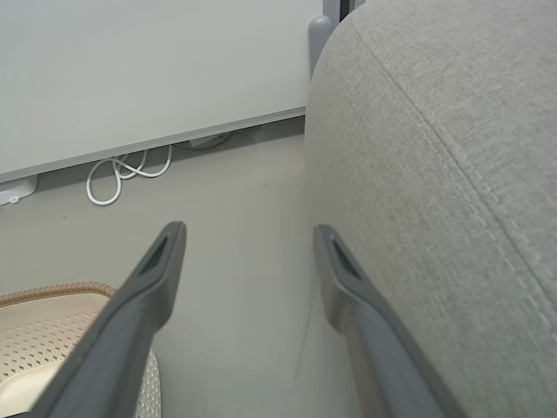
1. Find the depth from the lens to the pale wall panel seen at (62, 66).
about 50.2cm
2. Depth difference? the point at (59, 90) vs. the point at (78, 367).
about 47.1cm
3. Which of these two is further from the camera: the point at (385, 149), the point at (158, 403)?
the point at (158, 403)
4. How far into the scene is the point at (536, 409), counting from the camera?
about 9.8cm
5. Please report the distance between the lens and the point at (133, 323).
about 6.8cm
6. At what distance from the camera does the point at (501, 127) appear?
about 14.7cm
